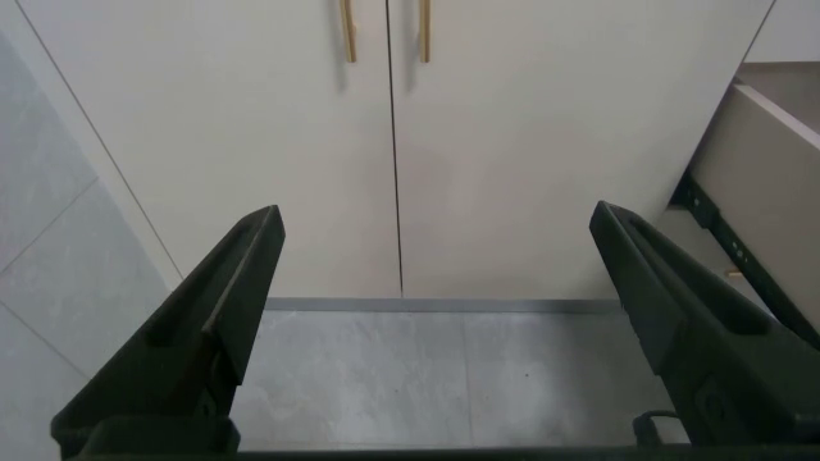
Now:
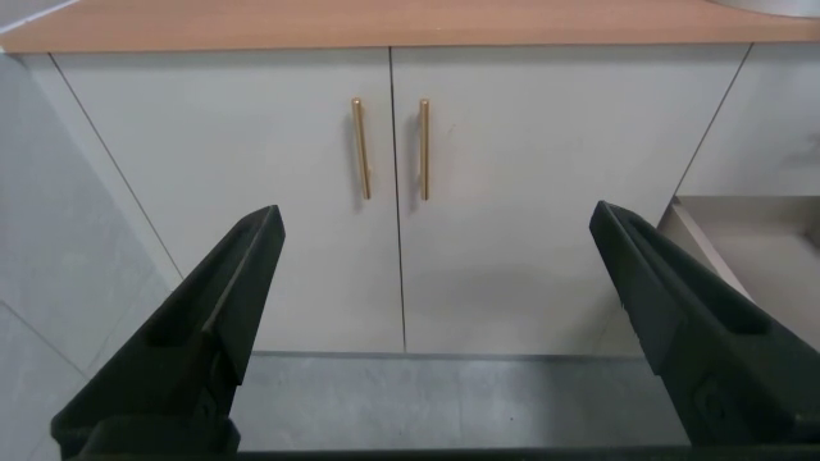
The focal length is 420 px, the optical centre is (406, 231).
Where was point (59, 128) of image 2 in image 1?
out of view
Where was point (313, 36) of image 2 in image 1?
out of view
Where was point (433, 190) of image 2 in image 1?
[434, 51]
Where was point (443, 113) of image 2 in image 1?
out of view
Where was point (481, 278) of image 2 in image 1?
[493, 191]
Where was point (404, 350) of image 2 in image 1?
[400, 295]
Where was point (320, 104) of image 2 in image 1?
out of view
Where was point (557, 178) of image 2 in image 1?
[593, 37]
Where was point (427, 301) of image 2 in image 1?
[428, 225]
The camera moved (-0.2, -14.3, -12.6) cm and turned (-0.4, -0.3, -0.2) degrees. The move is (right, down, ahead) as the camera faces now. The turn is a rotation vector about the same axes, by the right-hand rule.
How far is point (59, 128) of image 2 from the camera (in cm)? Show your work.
Match in image 1: out of view, so can't triangulate
Depth by eye: about 53.7 cm
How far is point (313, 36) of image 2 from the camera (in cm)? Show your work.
Match in image 1: out of view, so can't triangulate
Depth by eye: about 44.9 cm
